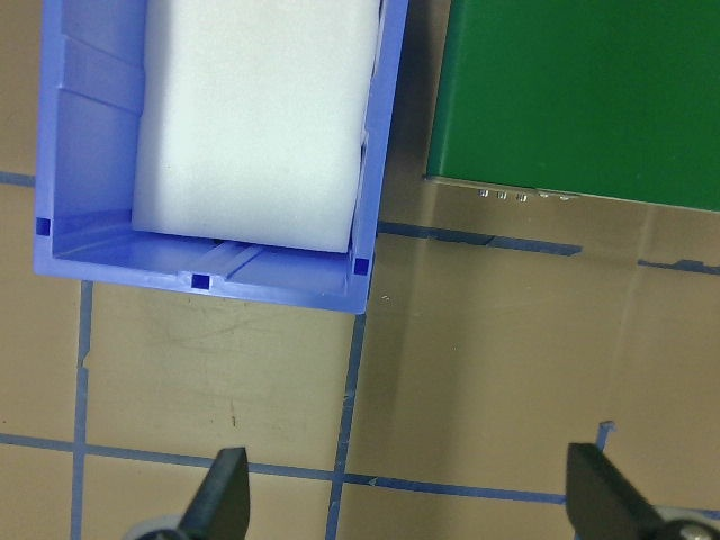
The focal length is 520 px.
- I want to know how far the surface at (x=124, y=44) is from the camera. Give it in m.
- Looks like 0.364 m.
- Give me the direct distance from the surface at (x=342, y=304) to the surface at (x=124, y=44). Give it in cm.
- Around 24.0 cm.
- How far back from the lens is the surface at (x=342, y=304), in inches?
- I'd say 12.9 in.
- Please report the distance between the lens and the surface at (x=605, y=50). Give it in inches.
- Around 14.1 in.
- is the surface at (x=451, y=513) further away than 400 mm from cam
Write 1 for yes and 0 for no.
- 1
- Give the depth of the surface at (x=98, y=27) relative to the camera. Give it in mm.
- 330 mm or so.
